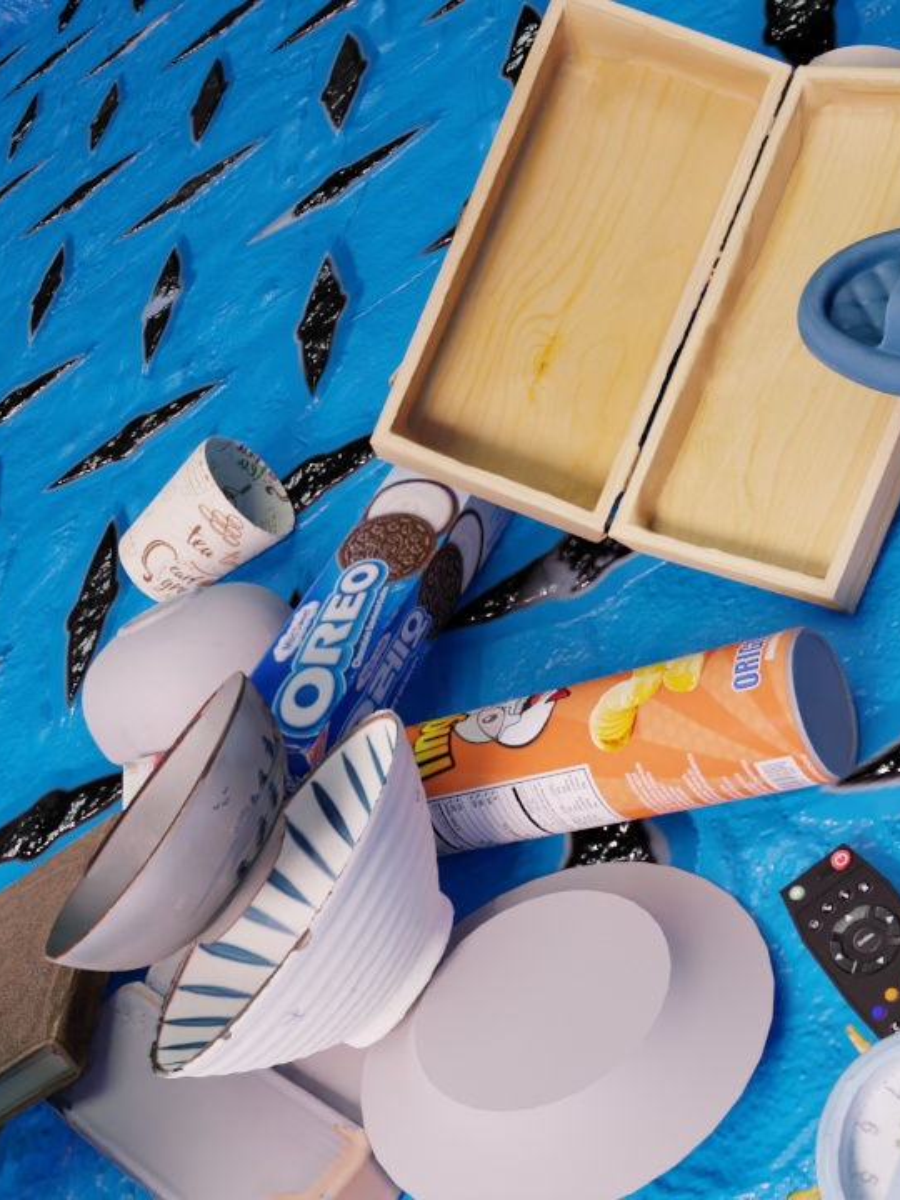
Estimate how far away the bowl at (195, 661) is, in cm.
87.3
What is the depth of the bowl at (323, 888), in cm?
64.5
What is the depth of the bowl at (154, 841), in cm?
66.1
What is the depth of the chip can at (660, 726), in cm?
66.5
